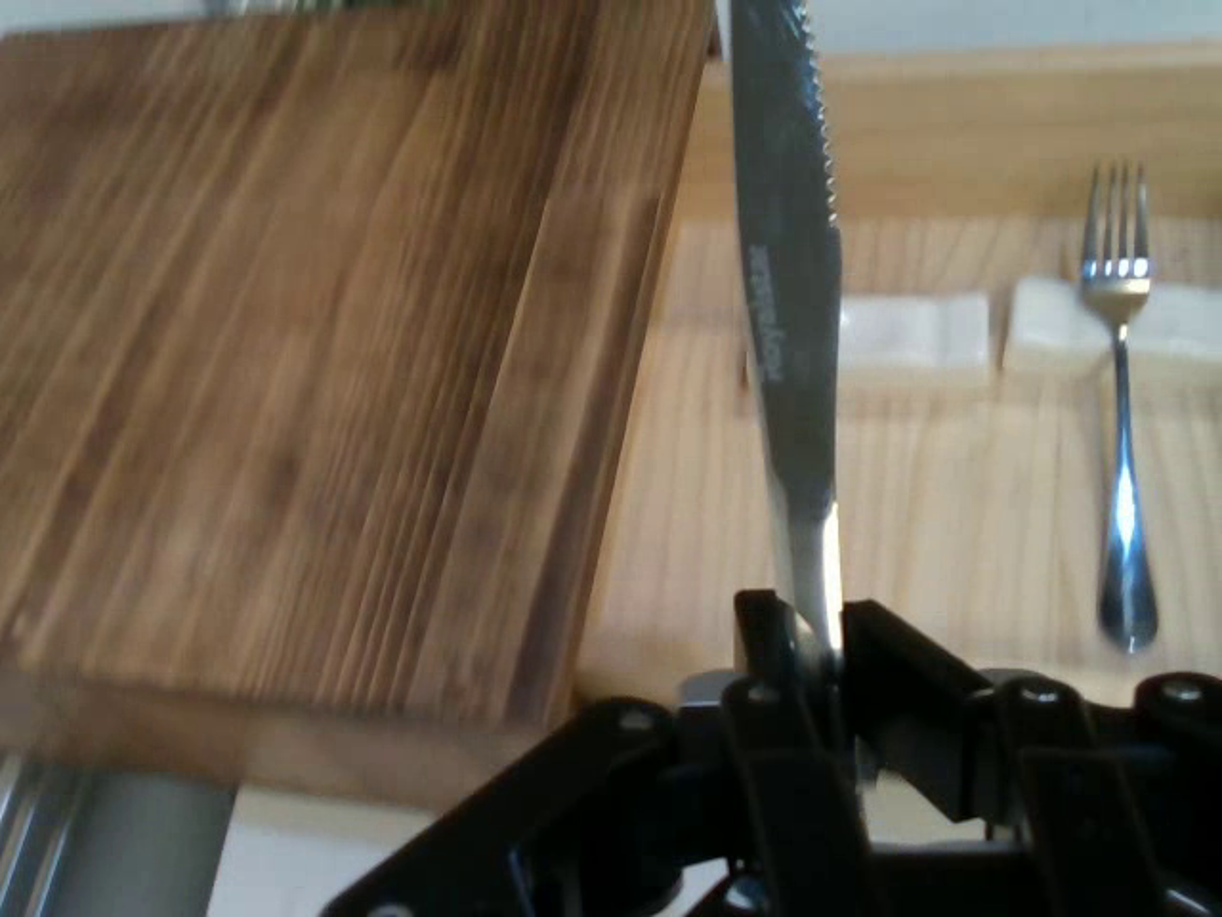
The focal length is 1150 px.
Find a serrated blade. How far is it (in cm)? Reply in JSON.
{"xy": [787, 325], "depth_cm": 16.2}
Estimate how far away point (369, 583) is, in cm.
40.4
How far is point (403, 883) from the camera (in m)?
0.10
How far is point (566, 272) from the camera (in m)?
0.46
